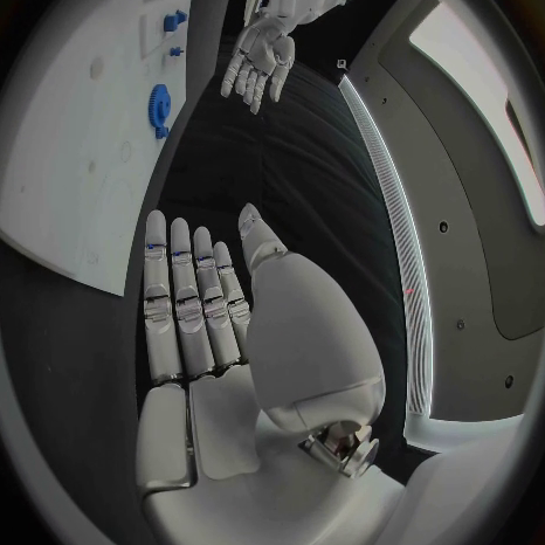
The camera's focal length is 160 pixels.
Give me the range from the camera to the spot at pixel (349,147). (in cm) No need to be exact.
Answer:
134 centimeters from the camera.
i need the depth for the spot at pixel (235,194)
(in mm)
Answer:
772 millimeters.
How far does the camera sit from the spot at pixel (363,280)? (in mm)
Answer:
Its depth is about 965 millimeters.
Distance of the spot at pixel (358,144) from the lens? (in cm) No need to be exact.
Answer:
The spot at pixel (358,144) sits about 146 centimeters away.
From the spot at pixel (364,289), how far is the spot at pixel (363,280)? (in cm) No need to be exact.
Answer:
Roughly 5 centimeters in a straight line.
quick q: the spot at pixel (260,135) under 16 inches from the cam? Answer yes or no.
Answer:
no
